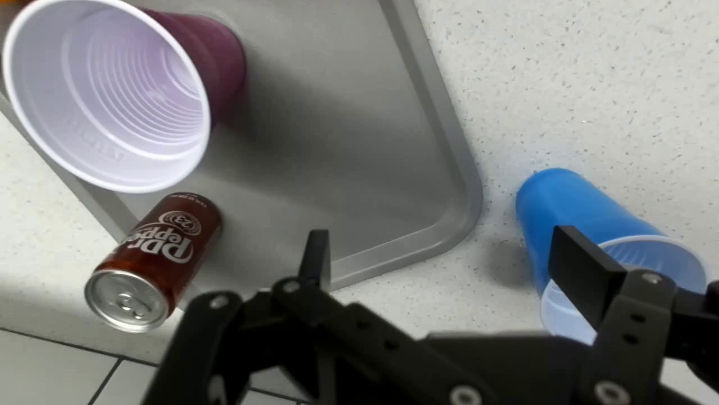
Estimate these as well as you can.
Question: How far is the soda can at 155,253 from where the picture was taken (centimeters)? Leave out the unit.
Answer: 27.7

Question: Give your best guess for how wide the soda can at 155,253 is. Answer in centimeters. Leave out the unit.
Answer: 5.5

Question: For the purple cup at 123,95 and the gray tray at 336,140, whose distance to the camera is larger?
Answer: gray tray

